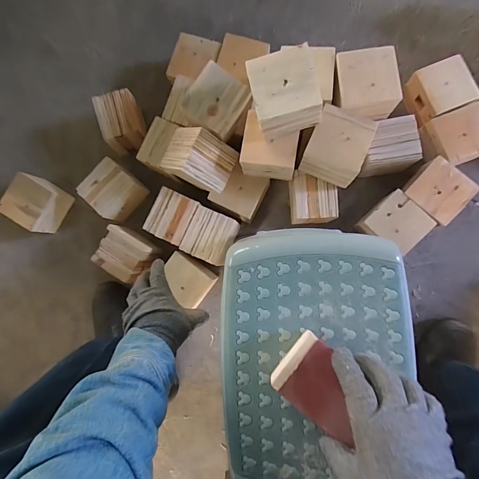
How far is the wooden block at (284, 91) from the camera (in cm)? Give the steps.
Opposite edges: (274, 52), (293, 132)
Physical size ≈ 12.6 cm
Size in pixels = √((293 - 274)² + (132 - 52)²) = 82 px
Focal length ≈ 330 px
Distance from the camera = focal length × physical size / size in pixels = 330 × 12.6 / 82 = 50.7 cm
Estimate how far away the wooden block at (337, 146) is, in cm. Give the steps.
Opposite edges: (351, 115), (325, 181)
Physical size ≈ 12.1 cm
Size in pixels = √((351 - 325)² + (181 - 115)²) = 71 px
Distance from the camera = focal length × physical size / size in pixels = 330 × 12.1 / 71 = 56.2 cm
